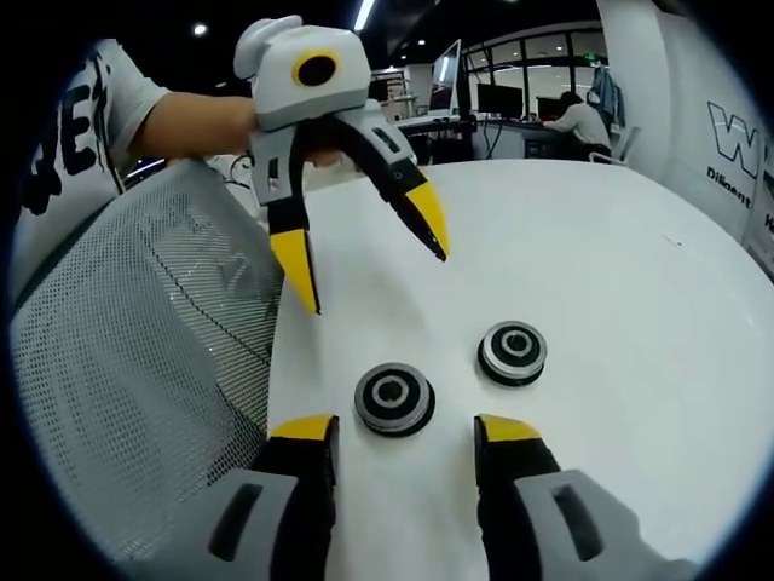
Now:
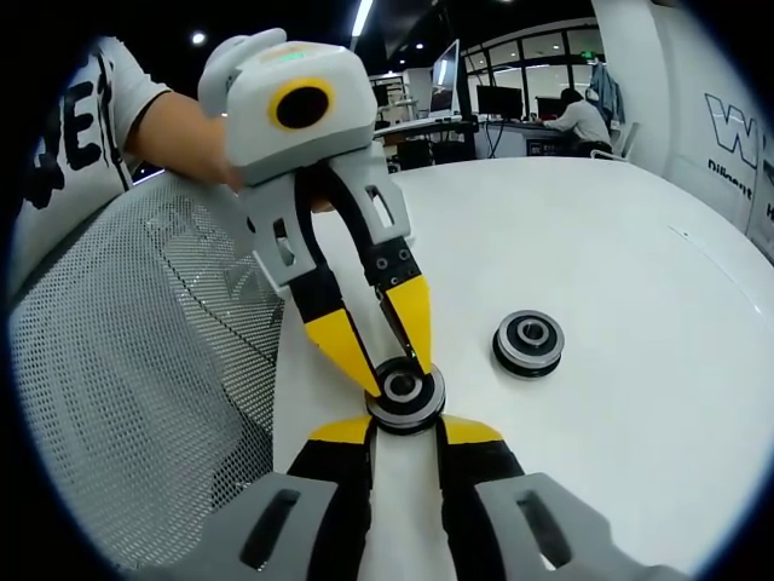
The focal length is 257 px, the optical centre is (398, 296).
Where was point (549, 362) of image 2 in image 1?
[532, 373]
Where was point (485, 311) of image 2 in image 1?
[472, 320]
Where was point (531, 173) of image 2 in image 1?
[527, 176]
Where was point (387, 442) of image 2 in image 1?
[374, 444]
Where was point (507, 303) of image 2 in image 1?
[493, 312]
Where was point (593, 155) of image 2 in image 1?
[591, 158]
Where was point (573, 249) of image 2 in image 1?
[565, 258]
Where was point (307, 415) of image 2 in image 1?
[301, 417]
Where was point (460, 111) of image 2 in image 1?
[458, 110]
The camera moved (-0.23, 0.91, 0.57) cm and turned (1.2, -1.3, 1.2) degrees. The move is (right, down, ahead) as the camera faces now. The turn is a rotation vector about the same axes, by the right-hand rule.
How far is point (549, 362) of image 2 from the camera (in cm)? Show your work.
Same point in image 1: (532, 373)
Lens distortion: too large to triangulate
Depth ≈ 11.9 cm
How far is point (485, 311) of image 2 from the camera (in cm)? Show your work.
Same point in image 1: (472, 320)
Lens distortion: small
With the camera's turn undone = (472, 320) rotated by (-1.2, 1.3, -1.2) degrees = (479, 324)
Parallax in y = 324 − 311 = 13 px
Pixels from centre = 324 − 296 = 28 px
Depth = (focal length × move down − pixels from centre × move ahead) ÷ parallax = (257 × 0.91 − 28 × 0.57) ÷ 13 = (233.87 − 15.96) ÷ 13 = 217.91 ÷ 13 = 16.8 cm
